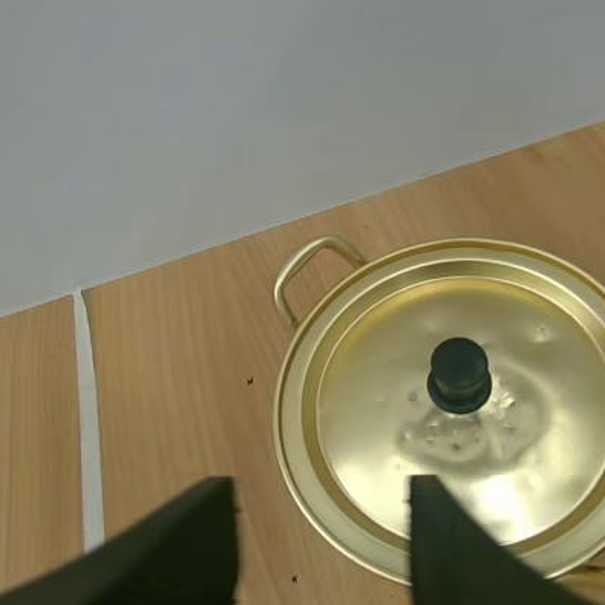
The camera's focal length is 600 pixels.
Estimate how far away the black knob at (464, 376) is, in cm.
25.2
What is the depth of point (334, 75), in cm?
34.1
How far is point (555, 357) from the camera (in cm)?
26.7
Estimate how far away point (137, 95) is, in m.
0.317
